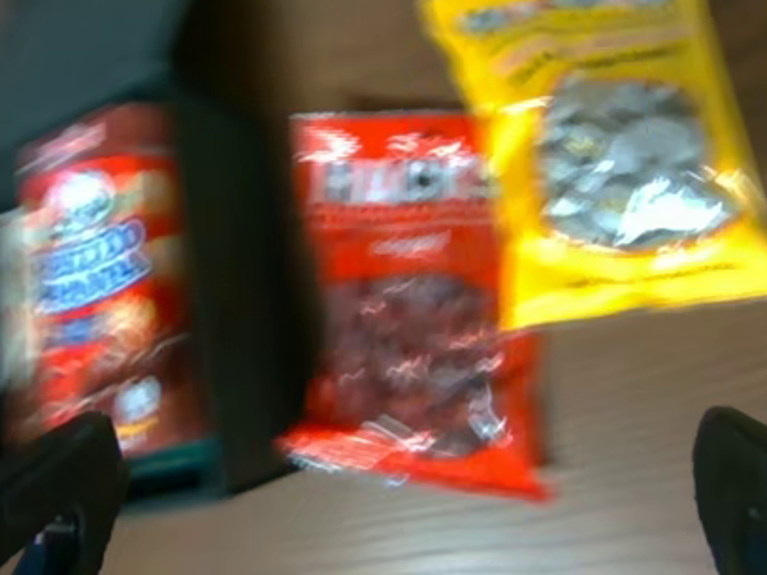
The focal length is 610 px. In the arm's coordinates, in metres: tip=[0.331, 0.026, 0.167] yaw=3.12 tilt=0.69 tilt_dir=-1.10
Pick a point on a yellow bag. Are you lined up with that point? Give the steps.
Yellow bag: at (577, 38)
Spot straight below the gripper: (552, 383)
Error right in the picture: about 0.018 m
Error up in the picture: about 0.141 m
Picture right, in the arm's axes = (cos(yaw), sin(yaw)) = (cos(3.12), sin(3.12)) = (-1.000, 0.022)
Picture up, in the arm's axes = (-sin(yaw), cos(yaw)) = (-0.022, -1.000)
Move = error right * picture right + error up * picture up = 0.018 * (-1.000, 0.022) + 0.141 * (-0.022, -1.000) = (-0.021, -0.141) m
Target = tip + move = (0.331, 0.026) + (-0.021, -0.141) = (0.310, -0.115) m
Length of the move = sqrt((-0.021)^2 + (-0.141)^2) = 0.143 m
Lined up (within 0.02 m)? 0.143 >= 0.02, so no
